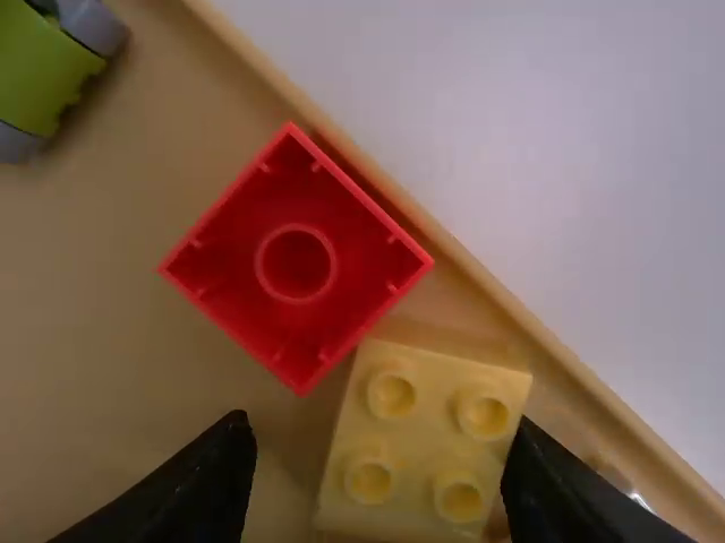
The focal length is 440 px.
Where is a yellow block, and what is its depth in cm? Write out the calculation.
Pixel: (426, 441)
Opposite edges: (337, 425), (503, 468)
Apparent size = √((503 − 337)² + (468 − 425)²) = 171 px
Real size ≈ 3.0 cm
Depth = focal length × real size ÷ apparent size = 440 × 3.0 ÷ 171 = 7.7 cm
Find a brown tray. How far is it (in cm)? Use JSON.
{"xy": [136, 339], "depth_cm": 9.6}
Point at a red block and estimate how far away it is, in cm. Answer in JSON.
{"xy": [296, 263], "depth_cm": 7.7}
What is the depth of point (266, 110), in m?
0.088
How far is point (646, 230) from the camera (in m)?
0.097
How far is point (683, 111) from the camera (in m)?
0.093
